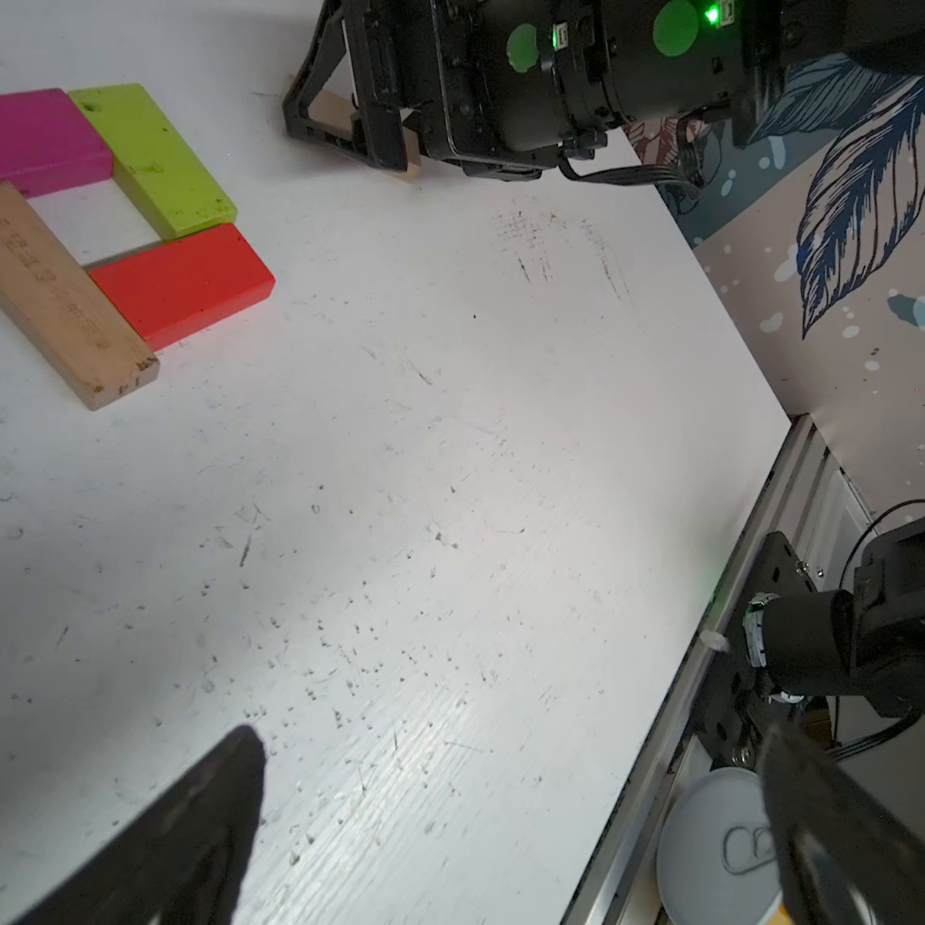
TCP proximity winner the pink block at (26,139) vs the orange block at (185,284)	the orange block
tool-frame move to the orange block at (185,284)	5.1 inches left, 2.0 inches up, 5.9 inches forward
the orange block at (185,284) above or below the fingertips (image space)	above
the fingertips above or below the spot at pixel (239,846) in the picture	above
